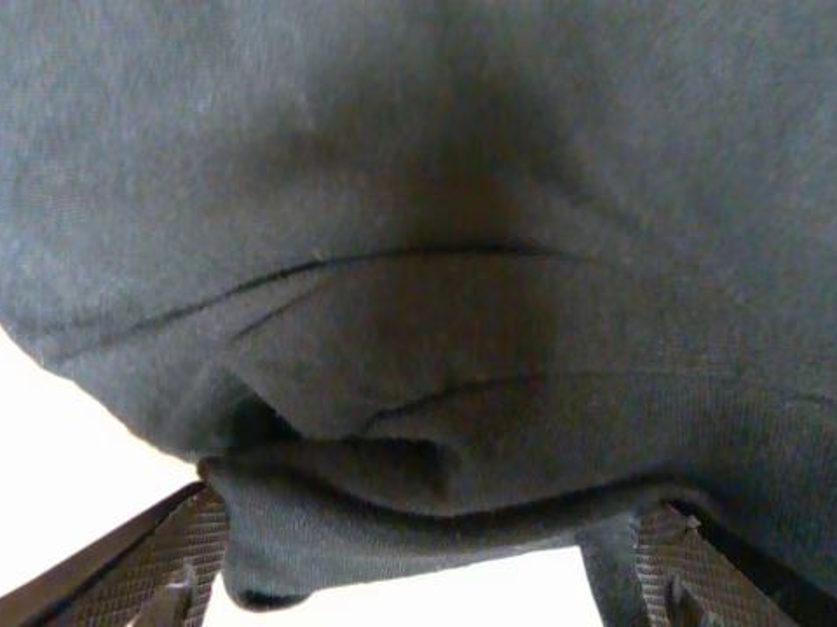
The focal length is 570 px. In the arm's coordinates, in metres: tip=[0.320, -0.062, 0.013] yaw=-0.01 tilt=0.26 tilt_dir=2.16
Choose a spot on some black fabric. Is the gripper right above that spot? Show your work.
Black fabric: pixel (517, 267)
Spot straight below the gripper: (432, 515)
Offset right in the image ≈ 0.012 m
Offset up in the image ≈ 0.042 m
Image right, in the arm's axes = (cos(yaw), sin(yaw)) = (cos(-0.01), sin(-0.01)) = (1.000, -0.010)
Image up, in the arm's axes = (-sin(yaw), cos(yaw)) = (0.010, 1.000)
Move = offset right × image right + offset up × image up = 0.012 × (1.000, -0.010) + 0.042 × (0.010, 1.000) = (0.012, 0.042) m
New position = tip + move = (0.320, -0.062) + (0.012, 0.042) = (0.332, -0.020) m
Distance to move = √(0.012² + 0.042²) = 0.044 m
Lined up (within 0.02 m)? 0.044 ≥ 0.02, so no
